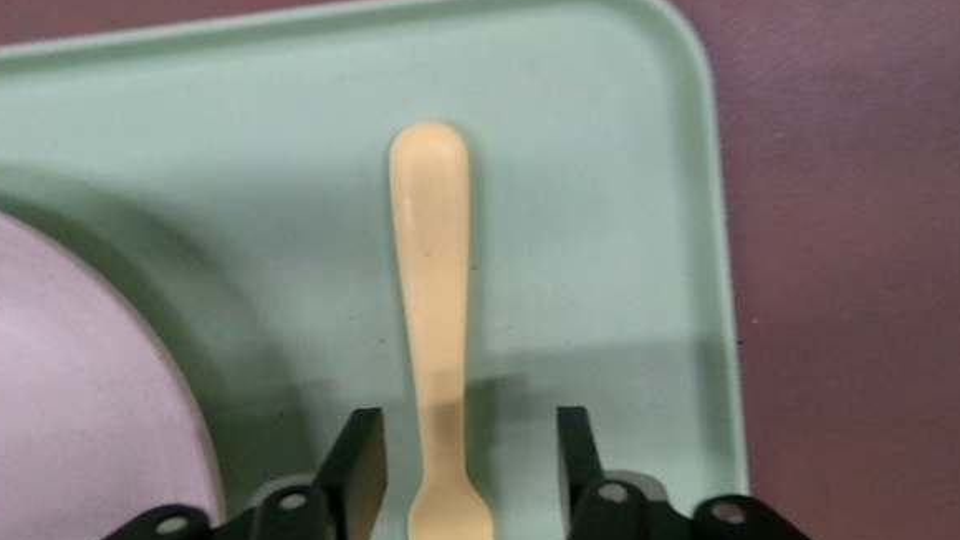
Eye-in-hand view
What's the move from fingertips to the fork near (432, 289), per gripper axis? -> Go 11 millimetres to the left, 36 millimetres up and 15 millimetres forward.
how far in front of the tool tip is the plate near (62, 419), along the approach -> Close to 21 millimetres.
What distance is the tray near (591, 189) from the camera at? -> Approximately 179 millimetres.
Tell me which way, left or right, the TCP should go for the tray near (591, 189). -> My answer: right.
